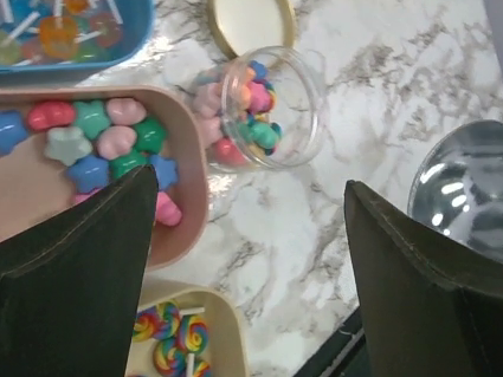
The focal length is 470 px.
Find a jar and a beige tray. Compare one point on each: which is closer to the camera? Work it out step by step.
Jar: pixel (258, 105), depth ~ 32.8 cm
Beige tray: pixel (224, 353), depth ~ 29.6 cm
Depths: 29.6 < 32.8
Answer: beige tray
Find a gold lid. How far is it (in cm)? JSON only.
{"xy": [243, 23], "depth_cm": 36.9}
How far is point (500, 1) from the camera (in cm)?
74.0
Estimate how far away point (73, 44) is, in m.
0.256
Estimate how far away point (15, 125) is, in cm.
23.5
